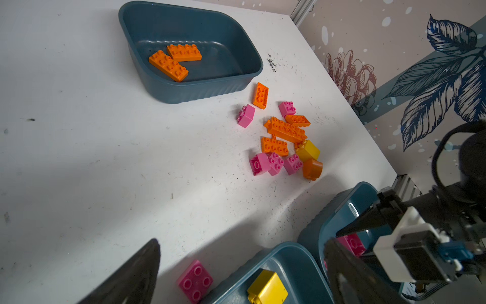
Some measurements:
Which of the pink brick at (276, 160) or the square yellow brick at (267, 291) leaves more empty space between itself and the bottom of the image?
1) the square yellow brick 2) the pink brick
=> 2) the pink brick
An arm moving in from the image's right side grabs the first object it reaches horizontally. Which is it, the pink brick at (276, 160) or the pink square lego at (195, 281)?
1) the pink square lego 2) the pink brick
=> 2) the pink brick
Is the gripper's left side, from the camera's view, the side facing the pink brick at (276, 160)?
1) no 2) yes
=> 1) no
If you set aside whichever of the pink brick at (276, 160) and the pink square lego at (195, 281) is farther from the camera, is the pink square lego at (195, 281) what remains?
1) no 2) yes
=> 2) yes
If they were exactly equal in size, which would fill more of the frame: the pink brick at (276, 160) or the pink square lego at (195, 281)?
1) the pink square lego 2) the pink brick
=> 1) the pink square lego
